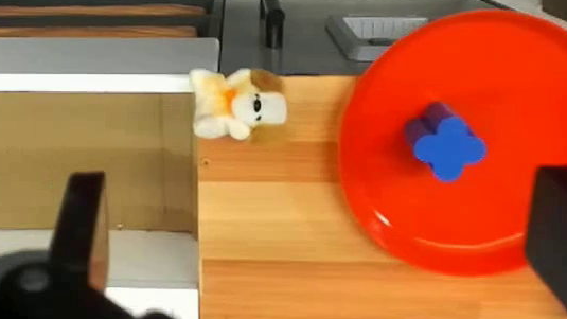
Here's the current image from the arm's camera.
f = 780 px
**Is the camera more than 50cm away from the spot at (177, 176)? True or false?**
True.

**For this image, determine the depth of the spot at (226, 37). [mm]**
Approximately 708mm.

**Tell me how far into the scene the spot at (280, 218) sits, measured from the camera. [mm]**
Approximately 572mm.

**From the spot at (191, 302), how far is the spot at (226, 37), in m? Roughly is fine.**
Approximately 0.25m.

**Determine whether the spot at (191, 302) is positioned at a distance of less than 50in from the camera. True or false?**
True.

